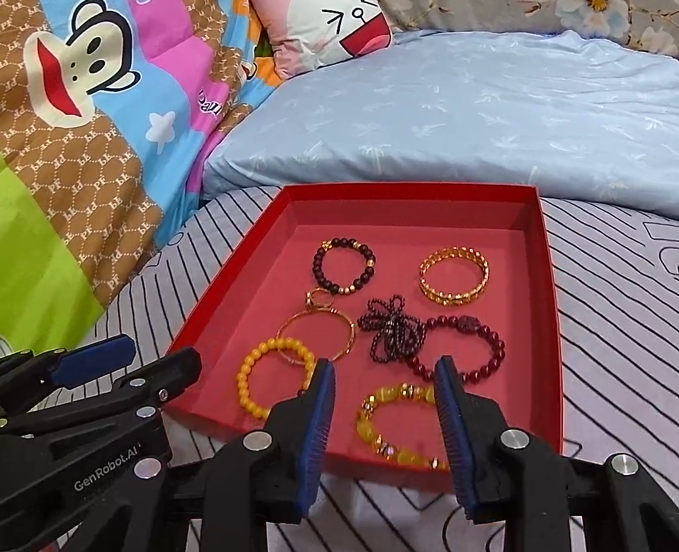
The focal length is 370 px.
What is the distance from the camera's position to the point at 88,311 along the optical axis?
1.181ft

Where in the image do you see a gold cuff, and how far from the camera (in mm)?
(454, 275), 289 mm

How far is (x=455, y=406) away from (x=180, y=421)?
0.209m

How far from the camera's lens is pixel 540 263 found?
0.236 meters

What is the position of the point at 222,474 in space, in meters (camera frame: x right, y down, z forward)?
(-0.025, 0.041, 0.067)

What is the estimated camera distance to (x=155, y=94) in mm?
445

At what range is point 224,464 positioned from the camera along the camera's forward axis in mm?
70

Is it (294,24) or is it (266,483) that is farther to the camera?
(294,24)

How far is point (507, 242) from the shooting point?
30.2cm

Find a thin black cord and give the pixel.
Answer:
[466, 542]

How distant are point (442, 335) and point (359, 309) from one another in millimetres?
68

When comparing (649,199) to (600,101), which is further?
(600,101)

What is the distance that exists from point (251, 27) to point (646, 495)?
0.974 metres

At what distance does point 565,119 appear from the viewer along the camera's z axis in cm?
39.6

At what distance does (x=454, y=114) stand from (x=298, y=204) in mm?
256

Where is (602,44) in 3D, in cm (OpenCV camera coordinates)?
(68.0, -63.4, 66.7)

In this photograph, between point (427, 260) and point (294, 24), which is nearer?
point (427, 260)

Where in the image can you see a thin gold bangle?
(316, 335)

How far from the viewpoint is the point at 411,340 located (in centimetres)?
24.6

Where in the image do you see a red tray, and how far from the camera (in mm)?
(553,332), 181 mm

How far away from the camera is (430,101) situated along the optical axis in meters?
0.506
